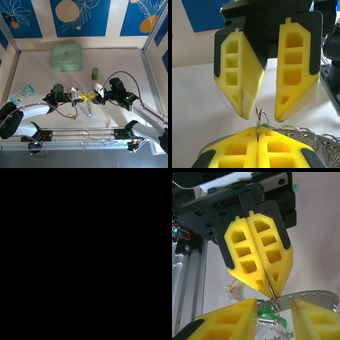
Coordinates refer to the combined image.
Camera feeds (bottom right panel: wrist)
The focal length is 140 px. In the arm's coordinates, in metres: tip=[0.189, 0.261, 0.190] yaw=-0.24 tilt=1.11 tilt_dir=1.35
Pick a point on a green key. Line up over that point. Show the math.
Green key: pixel (268, 316)
Spot straight below the gripper: (275, 309)
Offset right in the image ≈ -0.005 m
Offset up in the image ≈ -0.004 m
Image right, in the arm's axes = (cos(yaw), sin(yaw)) = (cos(-0.24), sin(-0.24)) = (0.971, -0.238)
Image up, in the arm's axes = (-sin(yaw), cos(yaw)) = (0.238, 0.971)
Move = offset right · image right + offset up · image up = -0.005 · (0.971, -0.238) + (-0.004) · (0.238, 0.971) = (-0.006, -0.003) m
Goal = tip + move = (0.189, 0.261) + (-0.006, -0.003) = (0.183, 0.258) m
Length of the move = √((-0.006)² + (-0.003)²) = 0.007 m
Lined up to begin with (within 0.02 m)? 0.007 < 0.02, so yes
